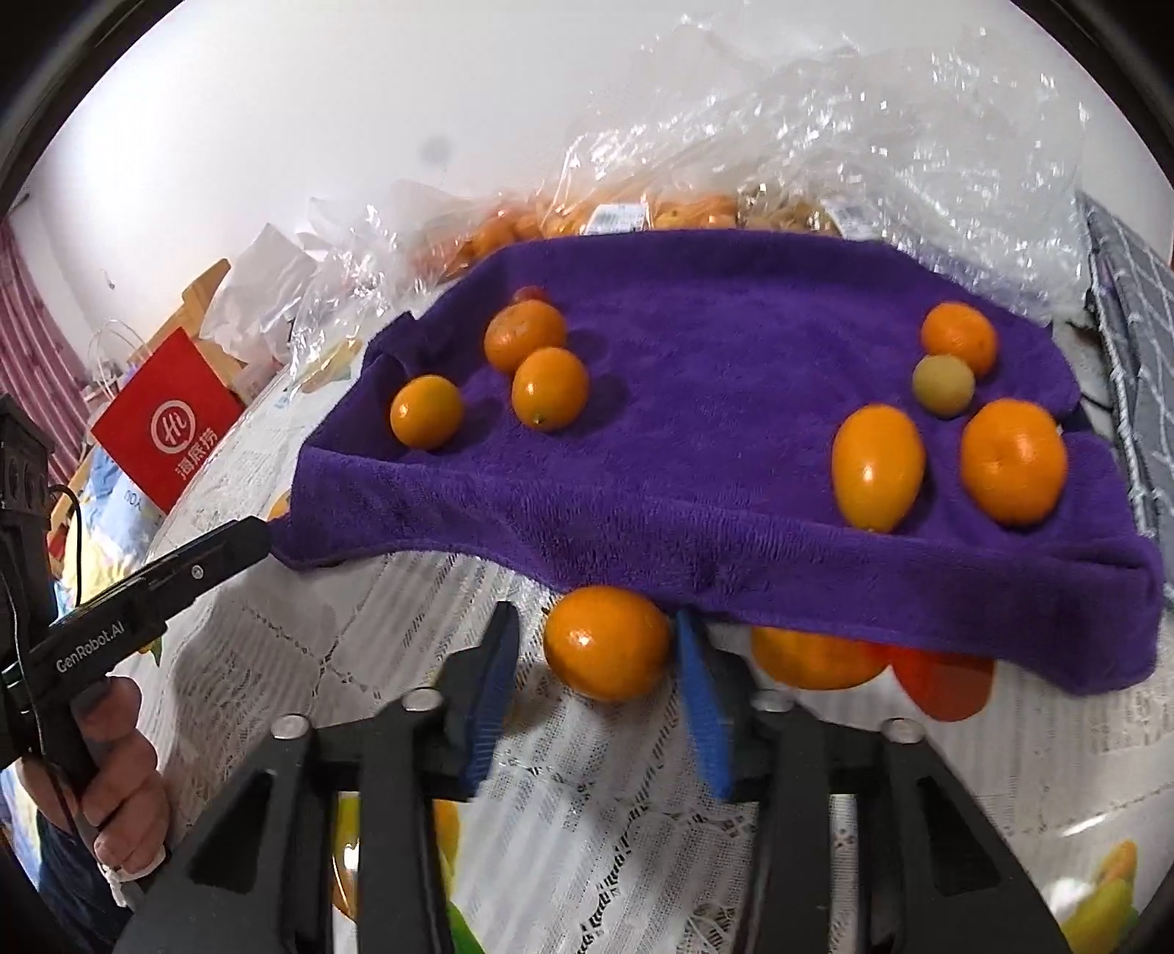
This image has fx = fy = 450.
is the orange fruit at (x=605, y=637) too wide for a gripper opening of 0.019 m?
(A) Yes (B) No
A

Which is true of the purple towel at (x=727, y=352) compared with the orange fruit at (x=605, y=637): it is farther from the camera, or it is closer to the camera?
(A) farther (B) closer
A

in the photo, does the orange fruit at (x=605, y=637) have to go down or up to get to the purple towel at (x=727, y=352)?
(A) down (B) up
B

